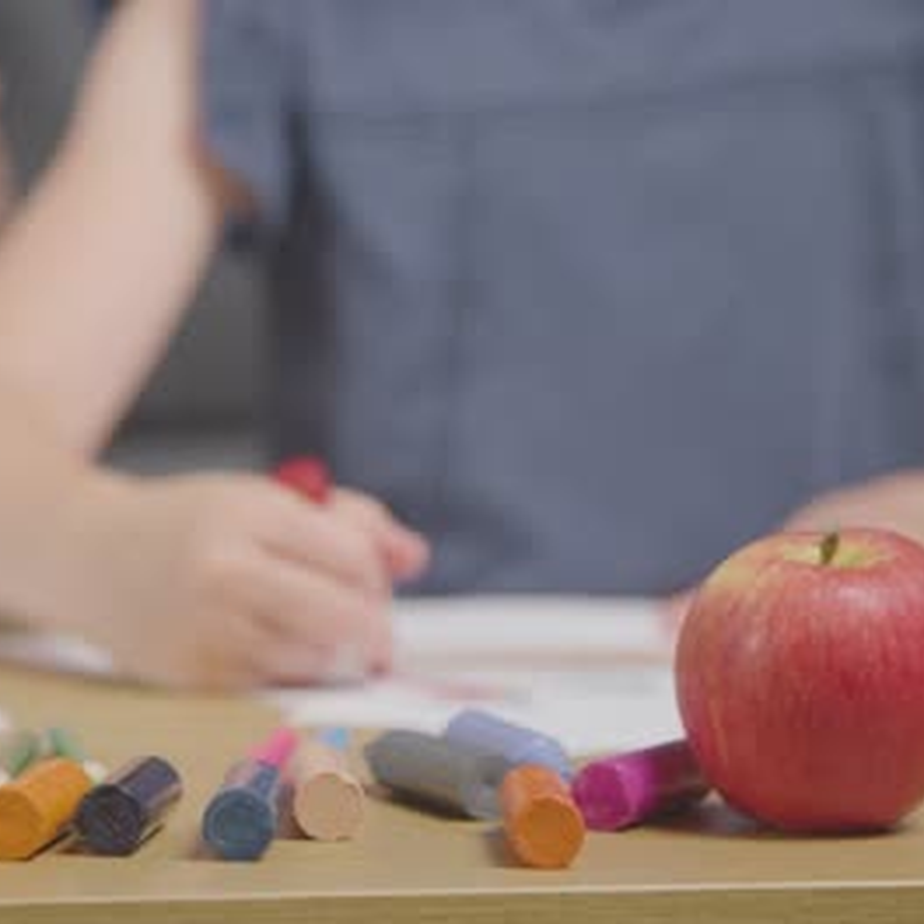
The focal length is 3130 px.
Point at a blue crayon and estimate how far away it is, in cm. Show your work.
Pixel: (509, 740)
Endpoints: (449, 722), (568, 761)
Span in pixels = √((568 − 449)² + (761 − 722)²) = 125 px
Real span ≈ 3.2 cm
Depth = focal length × real span ÷ span in pixels = 3130 × 3.2 ÷ 125 = 80.1 cm
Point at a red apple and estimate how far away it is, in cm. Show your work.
Pixel: (824, 677)
Endpoints: (785, 827), (866, 530)
Span in pixels = √((866 − 785)² + (827 − 530)²) = 308 px
Real span ≈ 7.4 cm
Depth = focal length × real span ÷ span in pixels = 3130 × 7.4 ÷ 308 = 75.2 cm
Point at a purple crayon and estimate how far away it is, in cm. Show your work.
Pixel: (638, 785)
Endpoints: (575, 799), (698, 771)
Span in pixels = √((698 − 575)² + (799 − 771)²) = 126 px
Real span ≈ 3.1 cm
Depth = focal length × real span ÷ span in pixels = 3130 × 3.1 ÷ 126 = 77.0 cm
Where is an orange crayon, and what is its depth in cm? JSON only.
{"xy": [29, 810], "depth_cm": 73.0}
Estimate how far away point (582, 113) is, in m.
1.404
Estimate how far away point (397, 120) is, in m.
1.404
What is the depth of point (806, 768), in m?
0.750
